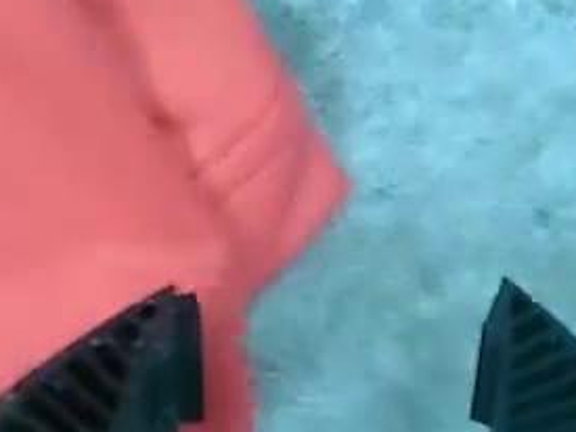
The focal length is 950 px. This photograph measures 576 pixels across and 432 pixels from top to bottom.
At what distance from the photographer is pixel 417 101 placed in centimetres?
15.3

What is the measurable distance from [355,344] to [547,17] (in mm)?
64

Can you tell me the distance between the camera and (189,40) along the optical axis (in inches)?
5.23

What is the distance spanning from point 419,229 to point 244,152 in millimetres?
39

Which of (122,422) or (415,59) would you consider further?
(415,59)

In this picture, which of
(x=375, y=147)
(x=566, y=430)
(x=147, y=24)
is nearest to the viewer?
(x=566, y=430)

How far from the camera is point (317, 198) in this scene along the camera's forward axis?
6.02 inches

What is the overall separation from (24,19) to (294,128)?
4.2cm

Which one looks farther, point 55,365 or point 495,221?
point 495,221

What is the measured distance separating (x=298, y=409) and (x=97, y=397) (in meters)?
0.067

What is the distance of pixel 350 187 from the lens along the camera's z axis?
6.19 inches

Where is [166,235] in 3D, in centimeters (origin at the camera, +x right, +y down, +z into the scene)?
(-1.8, 0.3, 14.1)

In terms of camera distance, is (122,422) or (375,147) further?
(375,147)

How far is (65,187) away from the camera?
0.139 meters

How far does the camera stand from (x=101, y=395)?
0.366ft

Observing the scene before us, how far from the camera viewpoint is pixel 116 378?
0.376 feet

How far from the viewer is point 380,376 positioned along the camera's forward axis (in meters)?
0.171

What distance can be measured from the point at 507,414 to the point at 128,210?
0.063m

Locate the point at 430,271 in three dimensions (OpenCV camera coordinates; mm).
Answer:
(24, 10, 165)

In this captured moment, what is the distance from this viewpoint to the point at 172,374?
12.3 cm

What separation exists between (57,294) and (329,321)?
1.90 inches

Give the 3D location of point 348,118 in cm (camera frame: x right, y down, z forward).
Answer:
(1.0, -1.6, 15.3)

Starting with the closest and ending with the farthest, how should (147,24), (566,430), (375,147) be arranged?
(566,430)
(147,24)
(375,147)
